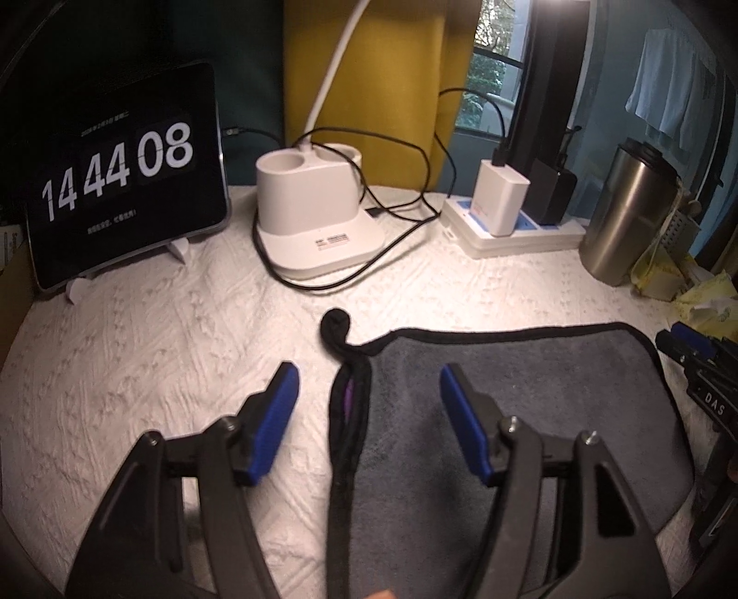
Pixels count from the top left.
The spot at pixel column 509, row 320 and the white textured table cover near column 138, row 360: which is further from the camera?
The spot at pixel column 509, row 320, it's more distant.
What distance separates the spot at pixel column 503, row 264 from the camera? Use cm.
Around 24.7 centimetres.
Please identify which of the spot at pixel column 359, row 355 and the spot at pixel column 276, row 286 is nearest the camera.
The spot at pixel column 359, row 355 is closer.
